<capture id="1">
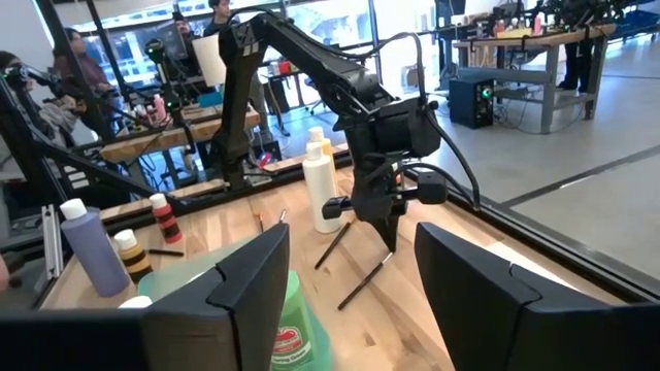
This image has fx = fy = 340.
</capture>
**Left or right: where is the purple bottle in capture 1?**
Left.

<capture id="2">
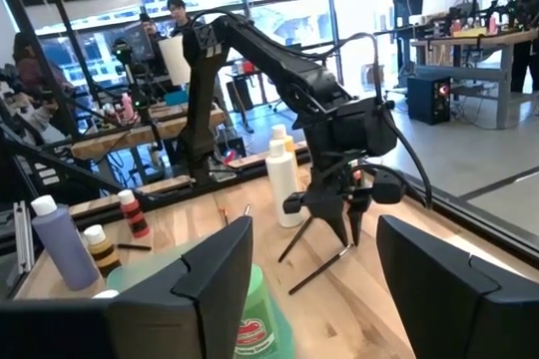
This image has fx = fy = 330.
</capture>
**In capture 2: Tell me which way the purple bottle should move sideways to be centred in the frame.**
Right.

